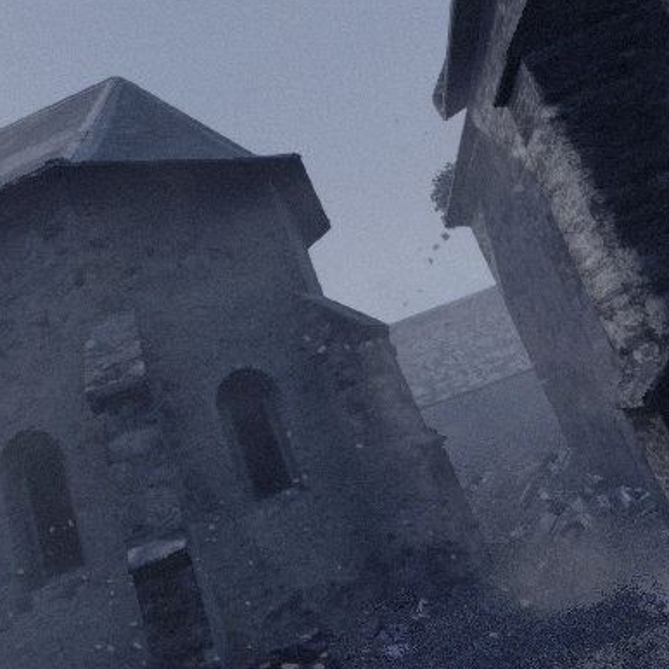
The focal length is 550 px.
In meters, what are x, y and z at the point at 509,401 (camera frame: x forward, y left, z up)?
(32.39, -9.81, -3.75)

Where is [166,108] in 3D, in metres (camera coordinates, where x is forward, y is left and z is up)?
(10.91, 3.45, 4.65)

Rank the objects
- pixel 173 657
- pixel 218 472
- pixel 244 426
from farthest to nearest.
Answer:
pixel 244 426
pixel 218 472
pixel 173 657

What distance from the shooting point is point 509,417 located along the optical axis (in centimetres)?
3227

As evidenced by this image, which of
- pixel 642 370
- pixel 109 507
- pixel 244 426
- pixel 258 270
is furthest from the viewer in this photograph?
pixel 258 270

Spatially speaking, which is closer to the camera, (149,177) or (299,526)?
(299,526)

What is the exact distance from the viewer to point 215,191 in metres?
8.90

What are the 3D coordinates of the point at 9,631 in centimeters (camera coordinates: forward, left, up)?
(687, 409, -371)

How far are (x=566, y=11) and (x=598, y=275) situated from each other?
1.87m

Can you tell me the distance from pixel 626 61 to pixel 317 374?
5.88 m

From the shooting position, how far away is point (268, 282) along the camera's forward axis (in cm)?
882

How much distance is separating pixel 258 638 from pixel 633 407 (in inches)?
215

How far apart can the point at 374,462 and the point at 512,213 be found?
18.9 ft

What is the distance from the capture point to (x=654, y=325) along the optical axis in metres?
3.61

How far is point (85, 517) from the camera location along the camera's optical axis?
6944 millimetres

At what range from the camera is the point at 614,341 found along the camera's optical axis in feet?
13.5

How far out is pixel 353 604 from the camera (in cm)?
777

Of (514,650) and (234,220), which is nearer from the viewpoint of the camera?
(514,650)

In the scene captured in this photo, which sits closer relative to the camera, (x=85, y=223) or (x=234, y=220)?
(x=85, y=223)

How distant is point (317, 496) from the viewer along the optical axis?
8023 millimetres

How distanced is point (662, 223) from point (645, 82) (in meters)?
1.00

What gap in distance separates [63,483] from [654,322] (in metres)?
7.03

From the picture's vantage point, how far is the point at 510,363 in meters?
33.1
